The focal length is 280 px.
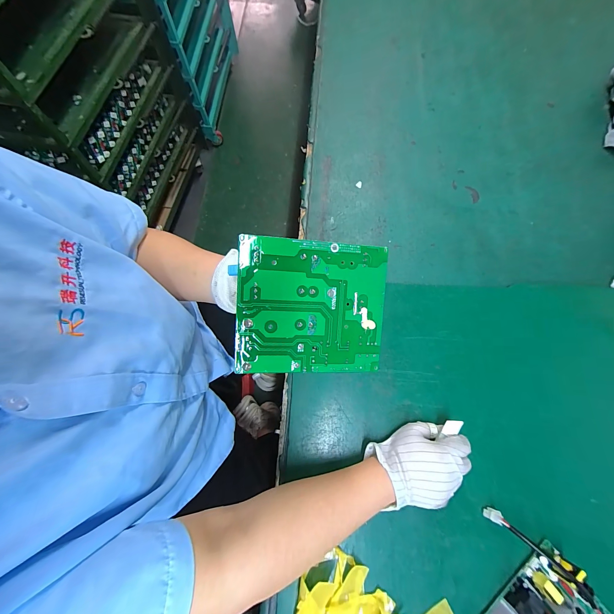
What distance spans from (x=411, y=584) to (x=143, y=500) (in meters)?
0.347

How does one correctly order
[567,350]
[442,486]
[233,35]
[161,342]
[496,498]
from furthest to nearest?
[233,35] → [567,350] → [496,498] → [442,486] → [161,342]

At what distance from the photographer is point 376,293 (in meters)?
0.269

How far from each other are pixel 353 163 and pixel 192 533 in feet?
2.048

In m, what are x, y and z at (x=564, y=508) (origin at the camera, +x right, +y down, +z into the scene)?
(0.349, 0.274, 0.377)

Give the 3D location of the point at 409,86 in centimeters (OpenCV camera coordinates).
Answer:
(23.8, -51.1, 64.2)

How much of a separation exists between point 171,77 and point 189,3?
1.105ft

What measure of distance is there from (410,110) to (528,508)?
2.480 ft

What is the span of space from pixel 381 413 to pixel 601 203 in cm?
62.0

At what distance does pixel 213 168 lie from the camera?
4.991 ft

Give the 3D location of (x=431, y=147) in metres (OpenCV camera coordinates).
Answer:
(0.266, -0.339, 0.591)

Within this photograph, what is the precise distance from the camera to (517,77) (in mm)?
660

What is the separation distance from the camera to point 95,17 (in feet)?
2.403

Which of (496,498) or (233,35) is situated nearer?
(496,498)

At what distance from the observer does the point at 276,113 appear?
165.5 centimetres

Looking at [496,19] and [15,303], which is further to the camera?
[496,19]

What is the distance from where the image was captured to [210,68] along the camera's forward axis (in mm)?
1395

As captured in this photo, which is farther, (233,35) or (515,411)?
(233,35)

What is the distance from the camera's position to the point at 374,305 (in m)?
0.269

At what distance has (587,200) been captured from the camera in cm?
55.8

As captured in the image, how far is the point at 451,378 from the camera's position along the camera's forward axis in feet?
1.427

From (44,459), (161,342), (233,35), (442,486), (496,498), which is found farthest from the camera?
(233,35)

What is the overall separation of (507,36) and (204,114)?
1.246m
